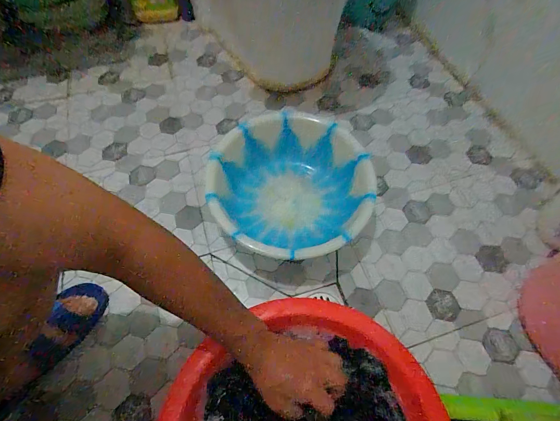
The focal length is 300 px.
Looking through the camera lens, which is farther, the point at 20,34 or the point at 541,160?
the point at 20,34

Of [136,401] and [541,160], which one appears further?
[541,160]

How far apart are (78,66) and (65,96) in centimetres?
12.8

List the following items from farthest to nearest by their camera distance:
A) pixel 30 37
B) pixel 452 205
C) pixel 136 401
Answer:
pixel 30 37, pixel 452 205, pixel 136 401

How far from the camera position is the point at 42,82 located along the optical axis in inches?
34.87

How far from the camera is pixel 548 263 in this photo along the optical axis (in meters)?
0.643

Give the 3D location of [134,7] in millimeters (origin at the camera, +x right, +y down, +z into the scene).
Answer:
(-490, -683, 1014)

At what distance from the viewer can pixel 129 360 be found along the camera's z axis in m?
0.549

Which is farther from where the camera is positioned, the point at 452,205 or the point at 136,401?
the point at 452,205

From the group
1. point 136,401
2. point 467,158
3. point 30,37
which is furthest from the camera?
point 30,37

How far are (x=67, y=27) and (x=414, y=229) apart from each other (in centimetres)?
112.8

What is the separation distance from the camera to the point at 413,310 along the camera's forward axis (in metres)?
0.602

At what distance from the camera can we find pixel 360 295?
2.040 ft

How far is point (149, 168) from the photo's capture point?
768 millimetres

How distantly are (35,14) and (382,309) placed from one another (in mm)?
1203

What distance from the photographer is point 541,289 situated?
2.007 ft

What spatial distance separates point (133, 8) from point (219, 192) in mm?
791

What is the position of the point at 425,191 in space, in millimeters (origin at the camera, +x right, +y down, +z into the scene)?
(355, -46, 737)

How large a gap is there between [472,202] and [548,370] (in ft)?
1.159

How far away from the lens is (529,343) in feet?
1.858

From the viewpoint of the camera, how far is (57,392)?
49.7 cm

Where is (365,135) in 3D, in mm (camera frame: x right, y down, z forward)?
(232, -203, 823)

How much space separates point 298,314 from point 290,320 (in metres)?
0.017
